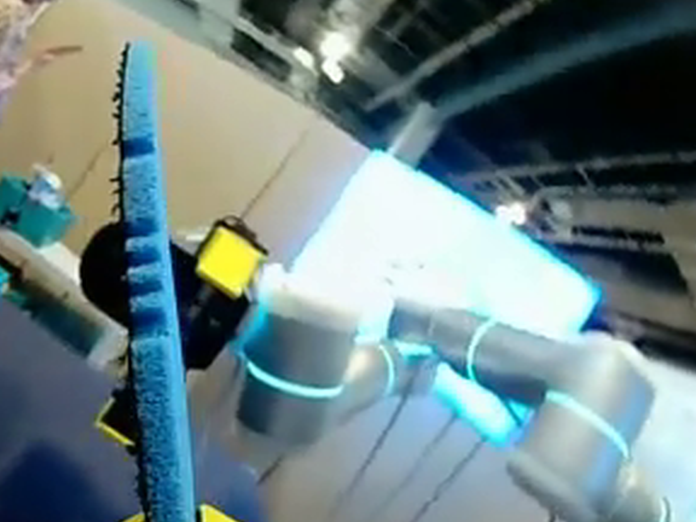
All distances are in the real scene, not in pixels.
The distance separating point (x=293, y=13) and point (x=44, y=283) is roughly 5.32 m.
Measured point to point, point (x=337, y=494) and point (x=73, y=274) are 1.60 m apart.
Looking at point (x=293, y=13) and point (x=88, y=370), what sits nearer the lens is point (x=88, y=370).
Straight-line distance, point (x=88, y=370) to point (x=129, y=165): 0.99 m.
Checking point (x=431, y=37) against point (x=129, y=165), the farther from the camera turns out to be point (x=431, y=37).
The distance from the camera to point (x=73, y=274) is 1.72 m.
The estimated depth of point (x=337, y=494) from the camera is 2.32 m.
